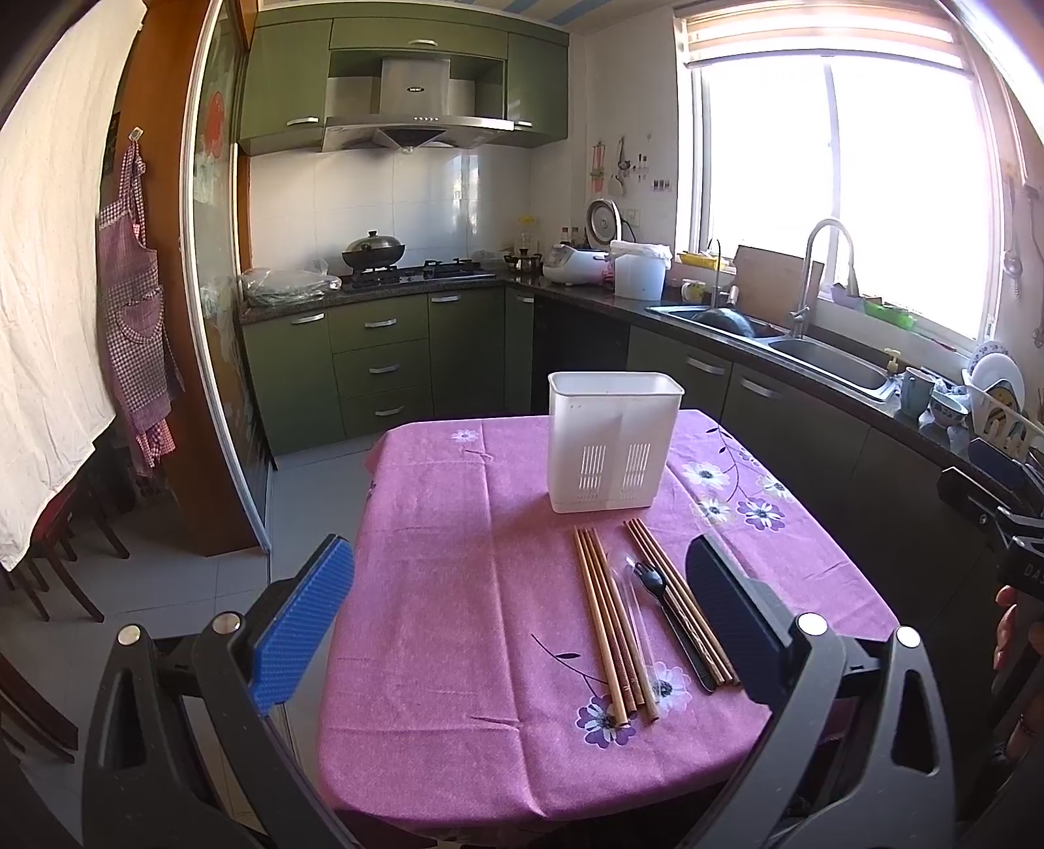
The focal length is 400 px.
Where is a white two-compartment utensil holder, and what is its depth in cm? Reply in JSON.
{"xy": [611, 420], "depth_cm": 41.3}
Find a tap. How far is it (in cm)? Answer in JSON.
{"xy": [802, 311], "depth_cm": 101.9}
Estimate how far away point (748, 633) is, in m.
0.071
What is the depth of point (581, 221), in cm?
199.8
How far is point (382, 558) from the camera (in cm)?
39.9
